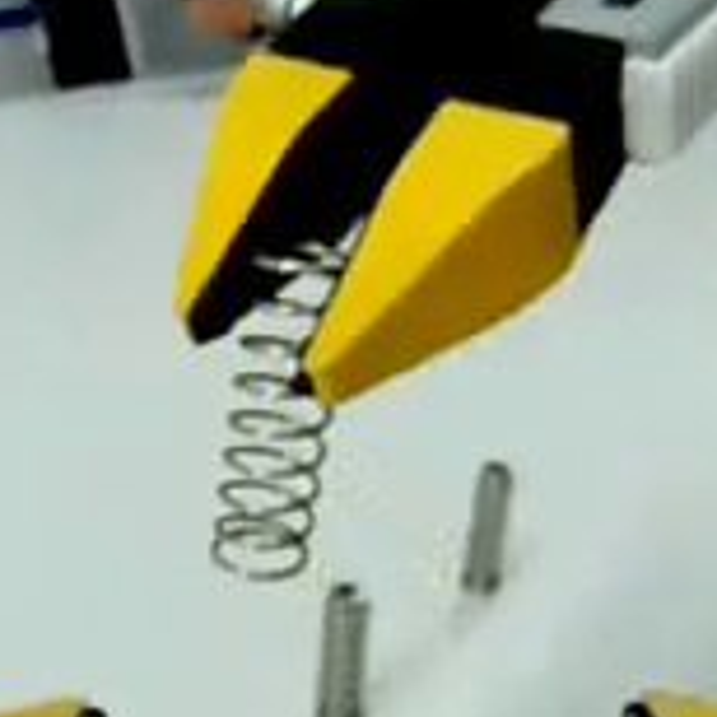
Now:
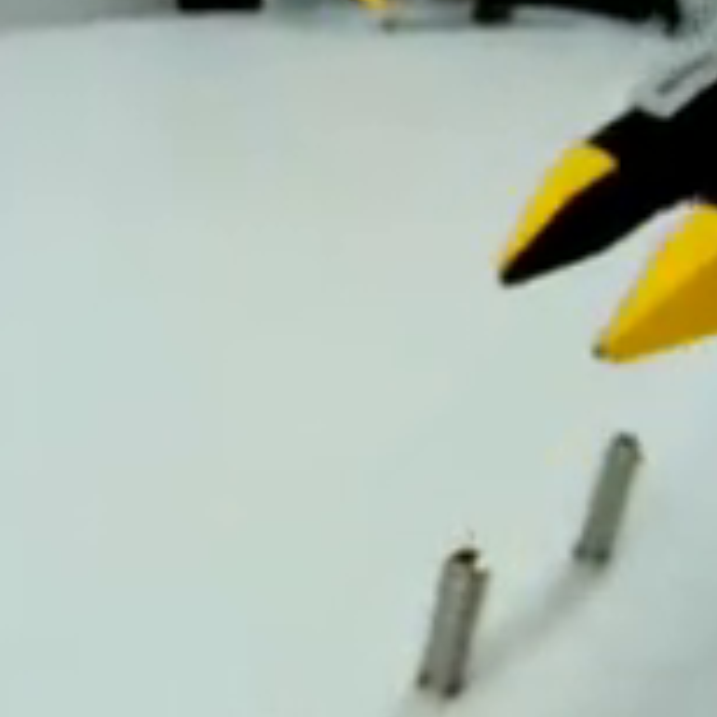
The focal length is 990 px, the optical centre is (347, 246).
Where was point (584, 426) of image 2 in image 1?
[458, 463]
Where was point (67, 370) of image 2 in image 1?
out of view
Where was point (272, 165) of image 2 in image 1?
[146, 235]
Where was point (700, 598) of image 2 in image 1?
[589, 616]
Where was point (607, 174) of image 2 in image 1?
moved
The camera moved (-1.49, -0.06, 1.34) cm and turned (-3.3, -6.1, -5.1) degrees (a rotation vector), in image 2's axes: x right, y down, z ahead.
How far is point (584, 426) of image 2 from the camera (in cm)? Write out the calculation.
In image 1: (458, 463)
Lens distortion: too large to triangulate
Depth ≈ 47.5 cm
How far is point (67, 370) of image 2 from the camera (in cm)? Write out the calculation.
In image 1: out of view, so can't triangulate
Depth ≈ 46.8 cm
